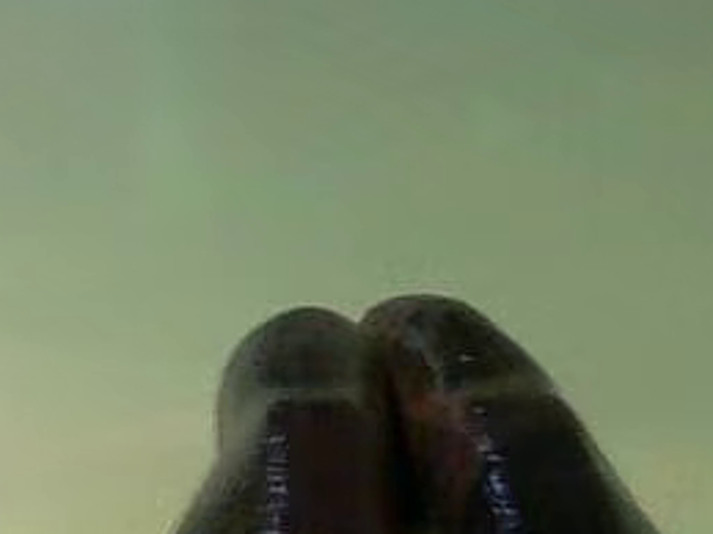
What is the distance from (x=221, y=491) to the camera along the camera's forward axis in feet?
0.233

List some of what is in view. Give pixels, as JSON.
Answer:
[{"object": "plain green worktop", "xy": [648, 53]}]

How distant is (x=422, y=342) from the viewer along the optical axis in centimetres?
8.8

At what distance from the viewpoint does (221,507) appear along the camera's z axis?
0.069 m

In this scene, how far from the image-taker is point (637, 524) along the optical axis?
0.070 m
